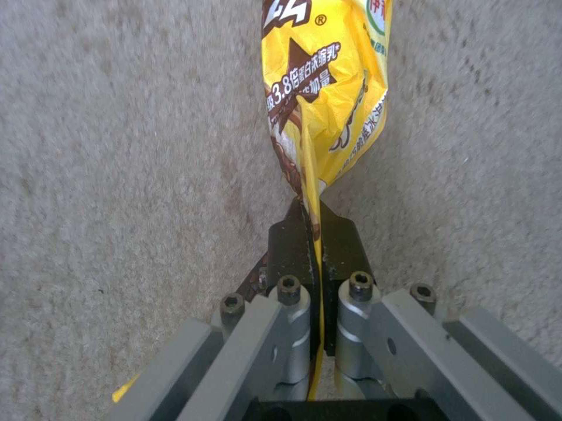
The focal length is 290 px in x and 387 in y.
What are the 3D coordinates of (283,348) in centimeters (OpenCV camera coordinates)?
(0.1, 3.1, 8.5)

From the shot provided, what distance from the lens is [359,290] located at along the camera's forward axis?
3.56 inches

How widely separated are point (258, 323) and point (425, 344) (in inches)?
1.65

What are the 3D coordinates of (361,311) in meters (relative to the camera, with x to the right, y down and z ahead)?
(0.025, 0.024, 0.088)

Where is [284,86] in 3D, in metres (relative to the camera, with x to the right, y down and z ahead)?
(0.001, -0.041, 0.126)

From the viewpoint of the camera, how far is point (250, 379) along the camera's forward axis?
0.067 meters

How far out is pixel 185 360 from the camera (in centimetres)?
7.1

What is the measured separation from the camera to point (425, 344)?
0.220 feet

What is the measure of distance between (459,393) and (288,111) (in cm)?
9.6

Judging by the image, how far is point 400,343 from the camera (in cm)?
7.4

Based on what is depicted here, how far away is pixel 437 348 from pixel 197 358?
5.9 cm

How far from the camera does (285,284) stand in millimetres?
95

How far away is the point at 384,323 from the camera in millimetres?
80

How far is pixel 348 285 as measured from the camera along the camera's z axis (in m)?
0.096

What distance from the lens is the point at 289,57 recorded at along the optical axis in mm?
124
